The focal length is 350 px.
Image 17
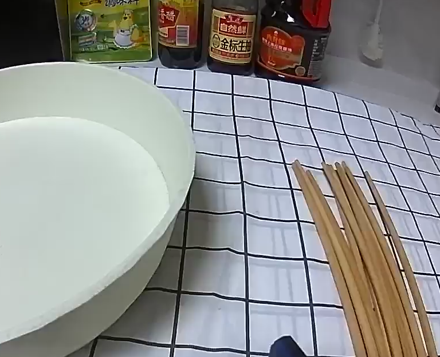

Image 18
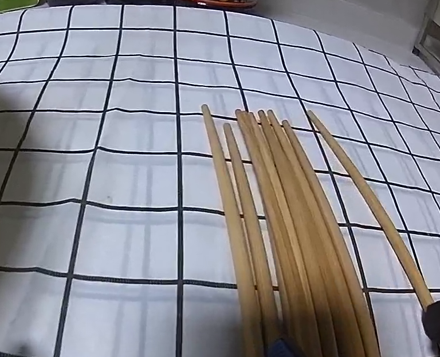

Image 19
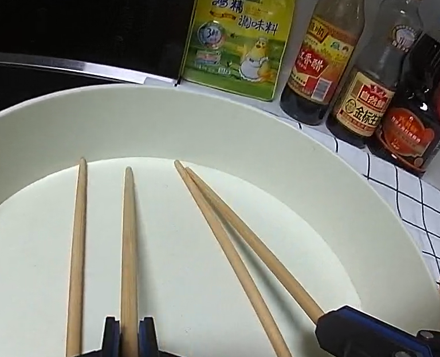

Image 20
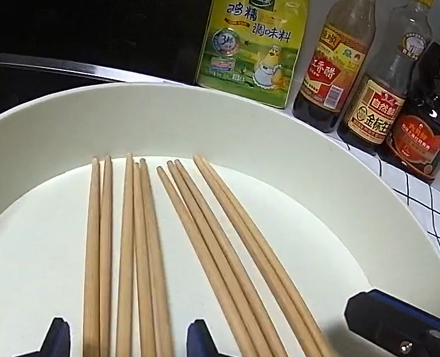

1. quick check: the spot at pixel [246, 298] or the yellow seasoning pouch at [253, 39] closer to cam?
The spot at pixel [246, 298].
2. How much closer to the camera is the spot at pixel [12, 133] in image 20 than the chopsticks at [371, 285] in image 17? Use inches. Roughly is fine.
3 inches.
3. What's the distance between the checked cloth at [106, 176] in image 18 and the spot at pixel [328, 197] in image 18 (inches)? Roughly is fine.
5 inches.
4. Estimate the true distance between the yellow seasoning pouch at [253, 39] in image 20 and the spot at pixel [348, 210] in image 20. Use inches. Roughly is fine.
11 inches.
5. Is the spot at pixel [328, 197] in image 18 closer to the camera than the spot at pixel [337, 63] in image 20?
Yes.
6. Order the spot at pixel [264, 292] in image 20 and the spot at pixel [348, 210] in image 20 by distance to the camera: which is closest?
The spot at pixel [264, 292] in image 20.
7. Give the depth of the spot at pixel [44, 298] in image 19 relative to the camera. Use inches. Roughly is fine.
6 inches.
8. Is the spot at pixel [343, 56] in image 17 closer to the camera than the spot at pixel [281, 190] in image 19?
No.
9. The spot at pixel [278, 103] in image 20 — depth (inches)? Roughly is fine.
19 inches.
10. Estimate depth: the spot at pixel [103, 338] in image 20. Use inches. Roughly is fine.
5 inches.
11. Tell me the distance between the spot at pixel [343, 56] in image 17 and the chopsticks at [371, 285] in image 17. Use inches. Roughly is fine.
17 inches.
